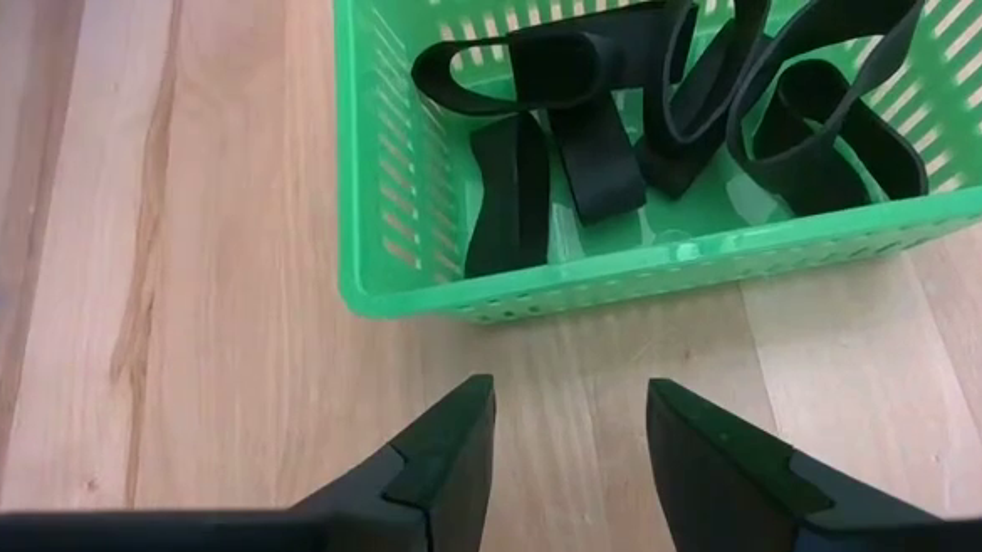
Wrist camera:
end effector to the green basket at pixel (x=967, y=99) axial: 3.9 cm
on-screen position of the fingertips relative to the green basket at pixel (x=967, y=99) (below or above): below
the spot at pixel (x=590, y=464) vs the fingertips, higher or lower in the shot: lower
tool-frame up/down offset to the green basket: 5.6 cm up
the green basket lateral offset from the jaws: 9.3 cm to the right
